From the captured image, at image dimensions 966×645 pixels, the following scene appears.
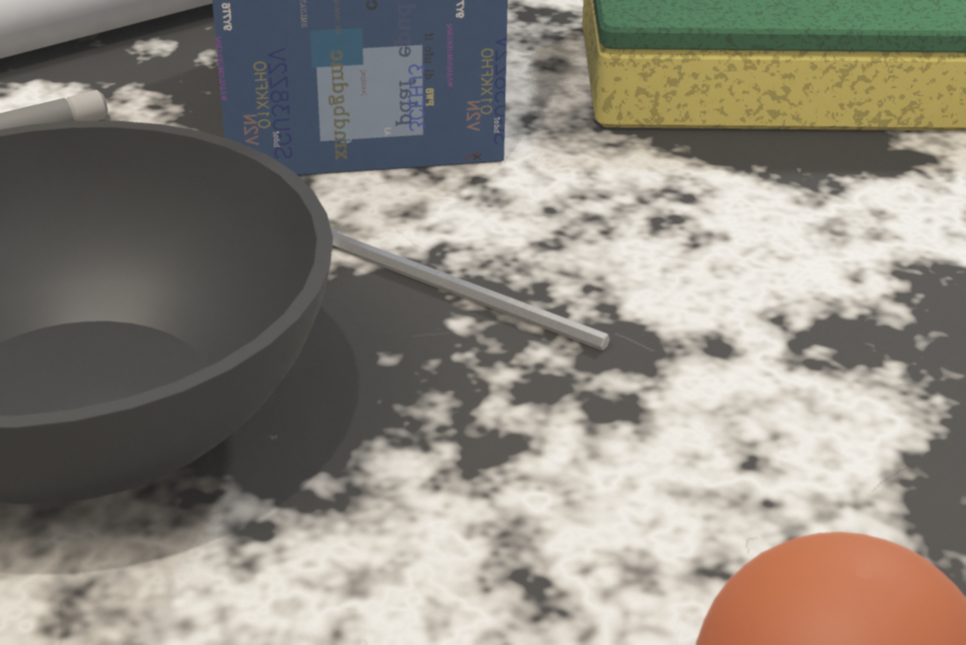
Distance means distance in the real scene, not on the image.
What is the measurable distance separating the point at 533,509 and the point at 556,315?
0.192ft

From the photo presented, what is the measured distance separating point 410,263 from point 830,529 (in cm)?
11.4

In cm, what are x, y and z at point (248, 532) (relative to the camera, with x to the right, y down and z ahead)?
(-4.2, 3.8, 28.6)

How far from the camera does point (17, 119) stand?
0.400 metres

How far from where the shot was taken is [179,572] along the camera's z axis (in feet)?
0.909

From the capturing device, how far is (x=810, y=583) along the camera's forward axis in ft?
0.714

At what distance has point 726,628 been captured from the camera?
0.222 m

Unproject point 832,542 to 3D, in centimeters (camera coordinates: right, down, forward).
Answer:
(4.9, 3.1, 22.5)

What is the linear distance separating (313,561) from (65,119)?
17.4cm

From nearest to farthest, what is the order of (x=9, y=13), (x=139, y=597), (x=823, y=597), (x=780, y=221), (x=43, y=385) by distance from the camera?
(x=823, y=597), (x=139, y=597), (x=43, y=385), (x=780, y=221), (x=9, y=13)

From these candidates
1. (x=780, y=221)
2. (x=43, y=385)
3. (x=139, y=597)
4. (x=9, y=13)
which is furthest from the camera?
(x=9, y=13)

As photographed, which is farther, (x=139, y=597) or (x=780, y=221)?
(x=780, y=221)

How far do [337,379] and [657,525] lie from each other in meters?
0.075

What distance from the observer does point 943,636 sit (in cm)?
21.4

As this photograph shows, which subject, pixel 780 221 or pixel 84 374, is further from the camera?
pixel 780 221

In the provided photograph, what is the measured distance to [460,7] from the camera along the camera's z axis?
1.221 ft

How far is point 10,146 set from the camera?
12.91 inches

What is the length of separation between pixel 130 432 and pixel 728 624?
101 millimetres

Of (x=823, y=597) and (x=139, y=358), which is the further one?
(x=139, y=358)

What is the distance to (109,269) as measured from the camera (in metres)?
0.335

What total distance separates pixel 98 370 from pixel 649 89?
0.163 m

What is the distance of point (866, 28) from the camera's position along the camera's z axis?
398 millimetres

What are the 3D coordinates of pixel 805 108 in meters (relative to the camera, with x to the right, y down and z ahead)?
(0.083, -0.055, 0.409)
